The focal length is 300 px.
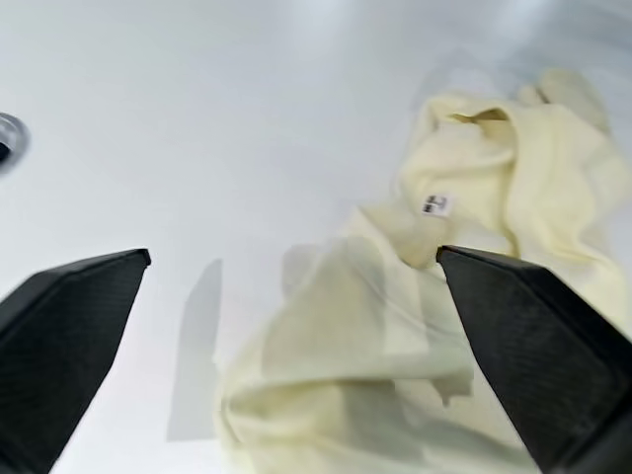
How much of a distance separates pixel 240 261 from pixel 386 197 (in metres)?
0.097

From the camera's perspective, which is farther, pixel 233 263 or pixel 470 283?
pixel 233 263

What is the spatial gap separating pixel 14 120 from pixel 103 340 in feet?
0.700

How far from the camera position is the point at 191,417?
12.3 cm

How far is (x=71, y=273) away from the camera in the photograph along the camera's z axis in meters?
0.066

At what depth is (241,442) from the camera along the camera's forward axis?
0.379 feet

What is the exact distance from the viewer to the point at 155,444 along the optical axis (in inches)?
4.67

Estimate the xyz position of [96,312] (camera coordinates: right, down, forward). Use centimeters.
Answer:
(-5.5, 1.5, 7.5)

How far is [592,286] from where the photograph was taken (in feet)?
0.456

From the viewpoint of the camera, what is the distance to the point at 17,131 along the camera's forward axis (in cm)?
18.8

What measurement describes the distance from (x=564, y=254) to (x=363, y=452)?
0.507 ft

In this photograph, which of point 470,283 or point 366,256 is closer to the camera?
point 470,283

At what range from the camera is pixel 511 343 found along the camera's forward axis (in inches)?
2.65

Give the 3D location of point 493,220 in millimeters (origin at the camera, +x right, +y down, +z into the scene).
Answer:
(106, -19, 179)

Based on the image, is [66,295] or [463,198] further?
[463,198]

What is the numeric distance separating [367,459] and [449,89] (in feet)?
0.892

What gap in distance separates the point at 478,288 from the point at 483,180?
136mm

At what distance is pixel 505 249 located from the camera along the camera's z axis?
166 millimetres

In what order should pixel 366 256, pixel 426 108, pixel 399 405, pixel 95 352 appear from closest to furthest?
pixel 95 352 → pixel 399 405 → pixel 366 256 → pixel 426 108

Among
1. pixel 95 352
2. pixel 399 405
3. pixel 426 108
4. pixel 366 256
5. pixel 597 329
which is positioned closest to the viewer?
pixel 597 329

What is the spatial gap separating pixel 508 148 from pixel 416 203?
7.1cm

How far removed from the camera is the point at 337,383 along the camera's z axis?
110 mm

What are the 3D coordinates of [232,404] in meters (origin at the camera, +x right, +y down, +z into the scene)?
(-0.033, 0.061, 0.120)
